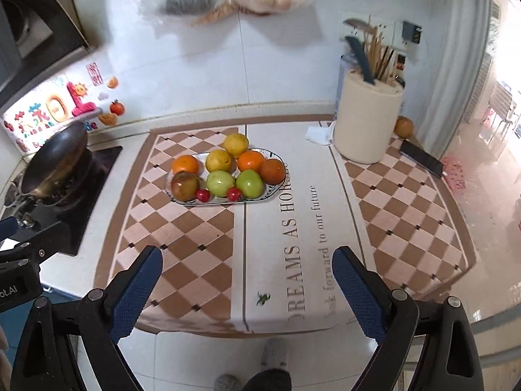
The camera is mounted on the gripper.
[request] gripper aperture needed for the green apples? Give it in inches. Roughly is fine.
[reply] Around 2 inches across.
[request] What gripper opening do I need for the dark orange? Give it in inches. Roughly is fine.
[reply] roughly 2 inches
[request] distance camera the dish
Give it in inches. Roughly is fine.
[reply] Roughly 18 inches.
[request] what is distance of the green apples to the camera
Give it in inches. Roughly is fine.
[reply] It's 17 inches away.
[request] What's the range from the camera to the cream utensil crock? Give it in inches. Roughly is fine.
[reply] Close to 17 inches.
